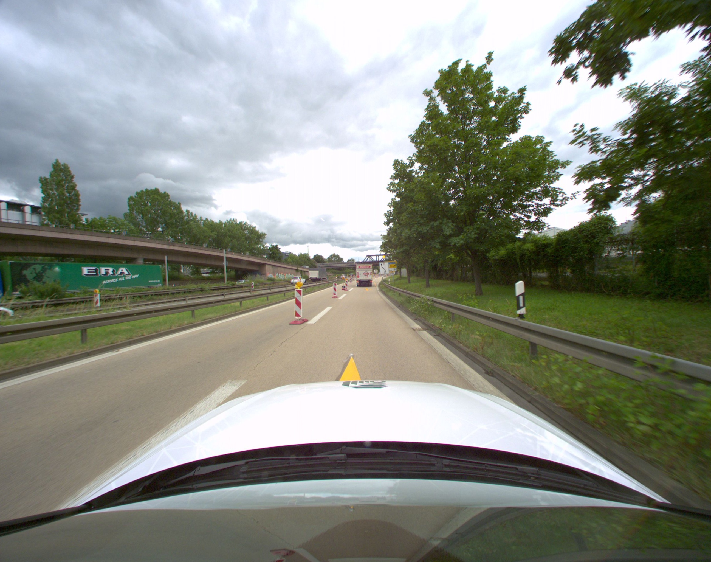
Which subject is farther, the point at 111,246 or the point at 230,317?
the point at 111,246

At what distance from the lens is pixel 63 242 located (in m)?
34.4

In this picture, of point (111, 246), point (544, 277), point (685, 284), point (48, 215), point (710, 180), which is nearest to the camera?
point (710, 180)

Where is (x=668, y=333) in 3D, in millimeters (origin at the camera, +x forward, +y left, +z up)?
(5344, -6195, -1068)

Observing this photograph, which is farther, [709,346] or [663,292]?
[663,292]

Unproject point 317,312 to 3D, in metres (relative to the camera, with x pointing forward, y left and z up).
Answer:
(13.07, 2.12, -1.60)

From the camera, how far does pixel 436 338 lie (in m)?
6.90

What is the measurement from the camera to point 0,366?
4533mm

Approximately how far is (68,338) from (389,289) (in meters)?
23.1

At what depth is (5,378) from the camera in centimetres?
440

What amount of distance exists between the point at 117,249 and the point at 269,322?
4427cm

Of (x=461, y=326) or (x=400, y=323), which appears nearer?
(x=461, y=326)

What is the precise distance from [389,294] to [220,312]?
14054 mm

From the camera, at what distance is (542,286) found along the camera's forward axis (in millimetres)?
15780

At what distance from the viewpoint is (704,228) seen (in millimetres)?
7951

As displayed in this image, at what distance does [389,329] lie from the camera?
328 inches

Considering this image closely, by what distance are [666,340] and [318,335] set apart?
7.37 m

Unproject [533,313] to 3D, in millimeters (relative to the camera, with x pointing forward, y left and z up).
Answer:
(8623, -5626, -1094)

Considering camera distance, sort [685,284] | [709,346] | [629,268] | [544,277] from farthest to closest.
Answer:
[544,277], [629,268], [685,284], [709,346]

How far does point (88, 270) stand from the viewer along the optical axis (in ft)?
87.5

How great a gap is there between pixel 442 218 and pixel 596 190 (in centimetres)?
972

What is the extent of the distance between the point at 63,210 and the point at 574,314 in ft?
221

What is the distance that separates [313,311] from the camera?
13403 mm
